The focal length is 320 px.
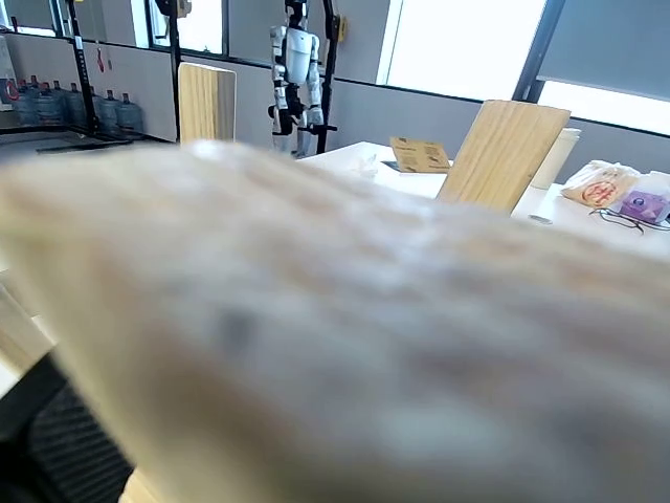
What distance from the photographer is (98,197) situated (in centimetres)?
7.8

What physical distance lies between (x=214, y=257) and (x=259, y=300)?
0.016 m

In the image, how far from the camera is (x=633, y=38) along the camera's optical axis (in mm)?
1625

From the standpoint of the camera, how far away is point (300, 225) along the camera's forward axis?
0.088 metres

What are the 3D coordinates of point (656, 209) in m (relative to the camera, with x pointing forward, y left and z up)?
(0.851, -0.869, 0.177)

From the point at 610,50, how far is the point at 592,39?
11.7 centimetres

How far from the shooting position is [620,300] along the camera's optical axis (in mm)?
78

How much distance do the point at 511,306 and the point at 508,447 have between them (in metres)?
0.033

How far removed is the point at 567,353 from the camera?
2.45 inches

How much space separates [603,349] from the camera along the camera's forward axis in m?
0.063

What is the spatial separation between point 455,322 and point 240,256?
5.0 cm

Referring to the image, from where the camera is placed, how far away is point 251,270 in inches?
2.76

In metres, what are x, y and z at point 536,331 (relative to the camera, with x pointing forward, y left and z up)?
(0.066, -0.042, -0.012)

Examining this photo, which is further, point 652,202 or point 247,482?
point 652,202

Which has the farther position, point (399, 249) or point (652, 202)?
point (652, 202)

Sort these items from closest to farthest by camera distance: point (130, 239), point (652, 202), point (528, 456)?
point (528, 456)
point (130, 239)
point (652, 202)

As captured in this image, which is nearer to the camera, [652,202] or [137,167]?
[137,167]

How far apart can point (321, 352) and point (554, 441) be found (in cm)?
3.9

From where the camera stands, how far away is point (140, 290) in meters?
0.060

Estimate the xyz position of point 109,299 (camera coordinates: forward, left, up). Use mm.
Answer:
(59, 42, -5)

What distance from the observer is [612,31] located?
5.426 ft

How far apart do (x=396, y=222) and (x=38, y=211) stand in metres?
0.089

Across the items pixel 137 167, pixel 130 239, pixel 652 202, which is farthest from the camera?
pixel 652 202
